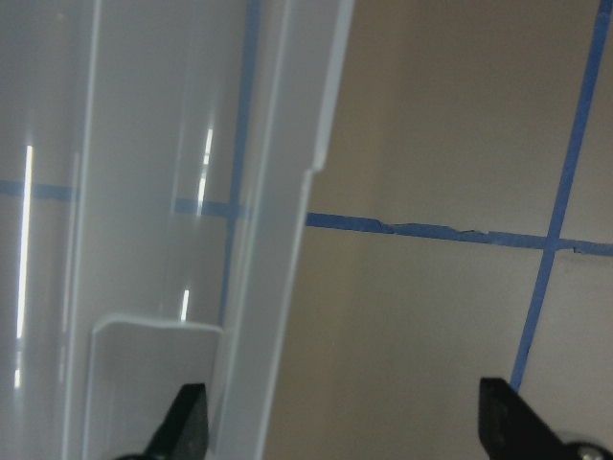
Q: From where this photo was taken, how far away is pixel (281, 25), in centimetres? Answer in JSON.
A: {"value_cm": 28.5}
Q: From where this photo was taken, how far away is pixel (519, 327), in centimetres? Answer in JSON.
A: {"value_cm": 35.3}
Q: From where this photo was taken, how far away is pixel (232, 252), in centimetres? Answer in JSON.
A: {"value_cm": 31.9}
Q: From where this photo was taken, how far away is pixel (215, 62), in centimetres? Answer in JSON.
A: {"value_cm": 28.7}
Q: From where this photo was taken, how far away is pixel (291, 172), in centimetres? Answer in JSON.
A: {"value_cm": 30.8}
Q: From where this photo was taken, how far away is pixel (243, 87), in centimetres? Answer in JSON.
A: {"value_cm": 29.2}
